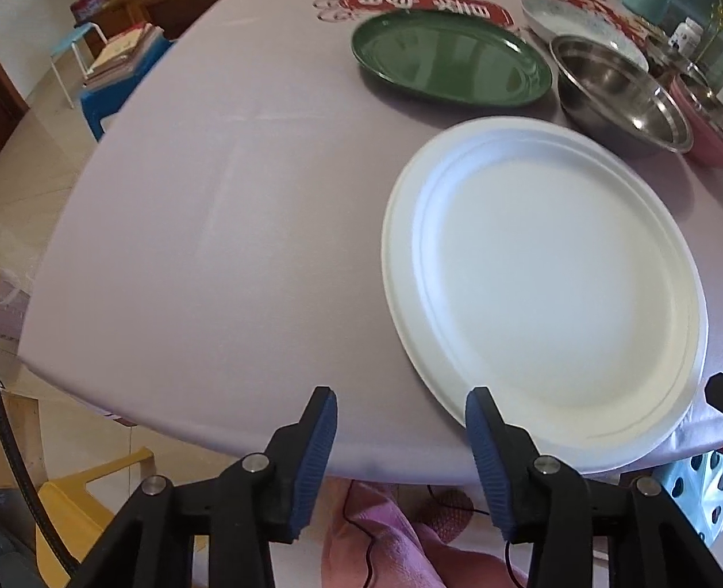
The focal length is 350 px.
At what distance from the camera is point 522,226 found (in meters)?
0.194

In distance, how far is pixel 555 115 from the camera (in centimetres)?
24.0

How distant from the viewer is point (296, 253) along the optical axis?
193 mm

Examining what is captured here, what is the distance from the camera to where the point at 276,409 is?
16.3 cm

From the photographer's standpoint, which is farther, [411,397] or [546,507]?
[411,397]

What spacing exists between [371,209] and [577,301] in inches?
5.19

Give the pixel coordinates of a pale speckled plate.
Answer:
(565, 15)

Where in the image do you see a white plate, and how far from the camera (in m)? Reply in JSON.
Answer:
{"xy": [542, 291], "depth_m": 0.179}

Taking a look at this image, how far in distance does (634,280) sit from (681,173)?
0.591 feet

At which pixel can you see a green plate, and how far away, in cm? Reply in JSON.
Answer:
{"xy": [450, 58], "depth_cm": 25.7}

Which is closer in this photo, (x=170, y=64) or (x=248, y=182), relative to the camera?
(x=248, y=182)

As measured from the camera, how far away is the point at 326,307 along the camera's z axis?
7.14 inches

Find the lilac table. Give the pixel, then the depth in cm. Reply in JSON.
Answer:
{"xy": [226, 217], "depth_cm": 20.4}

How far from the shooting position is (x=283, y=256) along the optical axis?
0.192m

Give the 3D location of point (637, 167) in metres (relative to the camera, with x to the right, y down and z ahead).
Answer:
(0.232, -0.114, 0.222)

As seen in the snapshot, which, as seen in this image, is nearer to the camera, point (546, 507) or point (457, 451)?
point (546, 507)

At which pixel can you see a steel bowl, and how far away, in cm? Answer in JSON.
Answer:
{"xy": [620, 94], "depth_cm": 23.8}

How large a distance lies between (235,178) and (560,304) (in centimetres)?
21.4

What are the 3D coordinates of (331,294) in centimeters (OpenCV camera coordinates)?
(-1.5, 0.0, 18.4)

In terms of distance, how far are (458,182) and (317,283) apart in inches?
4.05

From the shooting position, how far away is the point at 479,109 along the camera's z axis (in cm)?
23.7

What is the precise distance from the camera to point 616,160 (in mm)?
199
